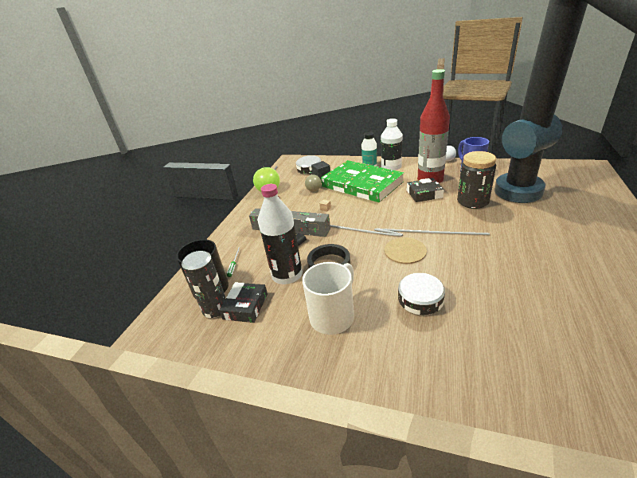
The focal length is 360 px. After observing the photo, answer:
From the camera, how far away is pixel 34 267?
2.153 meters

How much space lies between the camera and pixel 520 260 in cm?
76.0

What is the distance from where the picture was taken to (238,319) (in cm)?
70.5

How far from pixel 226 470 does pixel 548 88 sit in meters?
0.915

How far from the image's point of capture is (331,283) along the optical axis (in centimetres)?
69.5

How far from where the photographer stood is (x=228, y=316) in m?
0.706

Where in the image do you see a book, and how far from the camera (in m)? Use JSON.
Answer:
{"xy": [363, 180], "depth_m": 1.065}

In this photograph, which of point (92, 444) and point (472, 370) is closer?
point (92, 444)

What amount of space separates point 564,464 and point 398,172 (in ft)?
3.055

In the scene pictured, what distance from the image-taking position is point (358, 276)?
2.542 ft

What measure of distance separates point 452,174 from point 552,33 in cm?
43.2

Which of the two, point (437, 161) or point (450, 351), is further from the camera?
point (437, 161)

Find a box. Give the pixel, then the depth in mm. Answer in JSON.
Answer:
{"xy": [244, 302], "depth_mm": 710}

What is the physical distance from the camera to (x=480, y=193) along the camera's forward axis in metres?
0.903

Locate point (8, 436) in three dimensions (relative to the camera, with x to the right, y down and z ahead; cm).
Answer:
(-110.4, 70.4, 129.4)

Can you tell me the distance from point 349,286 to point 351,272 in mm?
83

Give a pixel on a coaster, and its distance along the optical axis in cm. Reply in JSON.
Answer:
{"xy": [405, 250], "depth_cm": 82.3}

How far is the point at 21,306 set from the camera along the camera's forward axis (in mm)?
1875

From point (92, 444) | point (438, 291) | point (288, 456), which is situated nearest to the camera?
point (288, 456)

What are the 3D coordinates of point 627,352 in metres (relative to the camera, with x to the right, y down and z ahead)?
(0.480, 0.177, 0.566)
